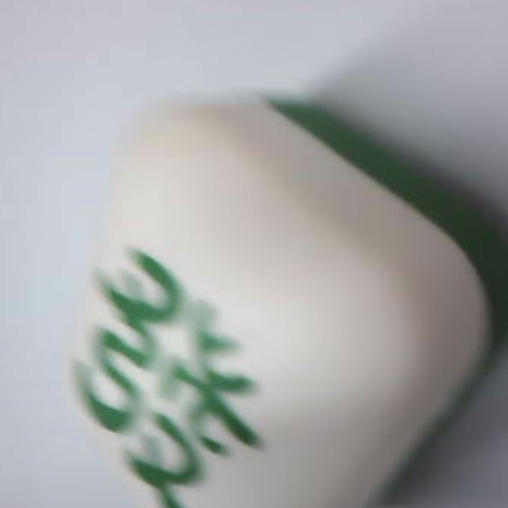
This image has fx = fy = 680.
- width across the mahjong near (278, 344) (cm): 8.1
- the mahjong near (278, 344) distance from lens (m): 0.119
